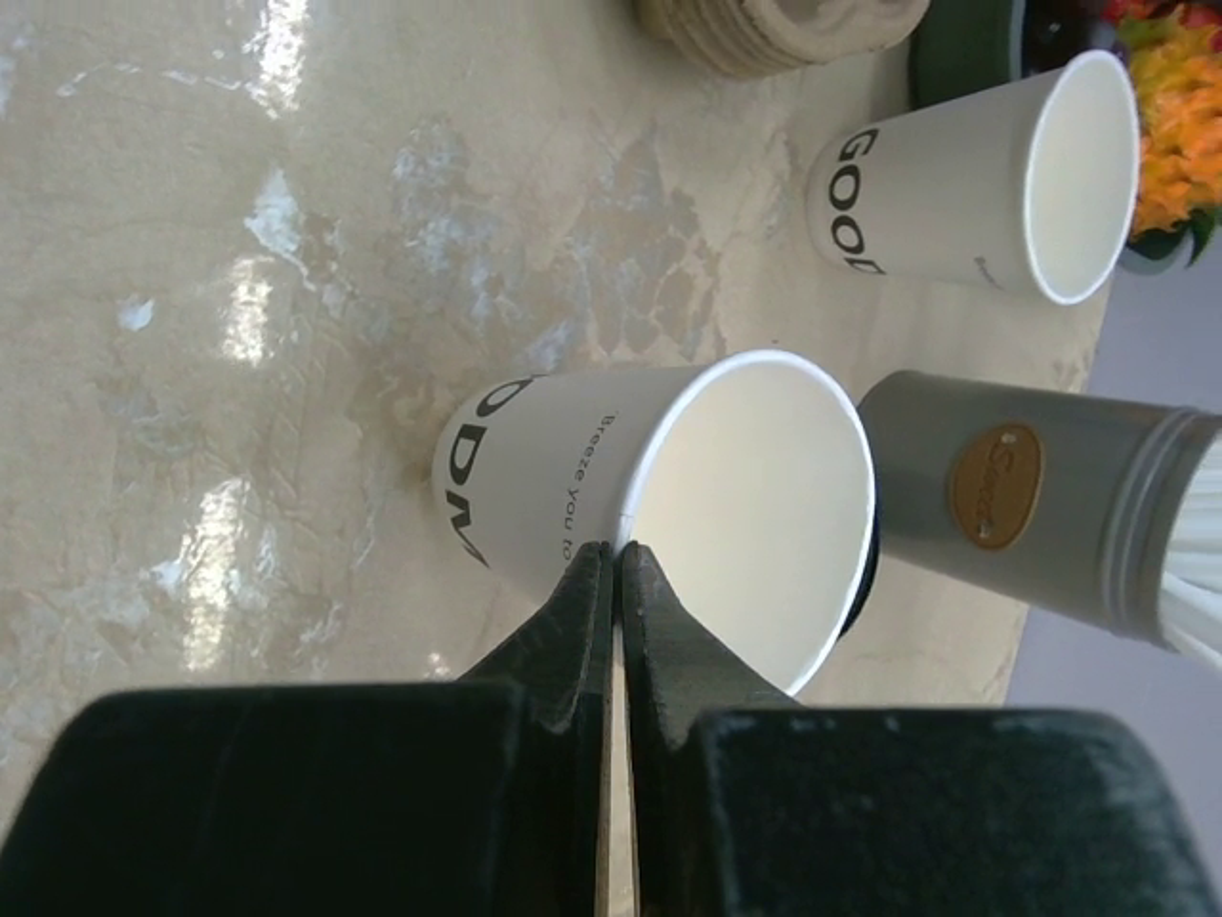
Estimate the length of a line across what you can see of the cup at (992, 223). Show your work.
Physical span: about 7.8 cm
Edge pixels: (952, 102), (1016, 292)
Span in pixels = sqrt((1016 - 952)^2 + (292 - 102)^2) = 200 px
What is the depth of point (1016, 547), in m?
0.332
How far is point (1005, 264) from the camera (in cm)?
27.8
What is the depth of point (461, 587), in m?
0.284
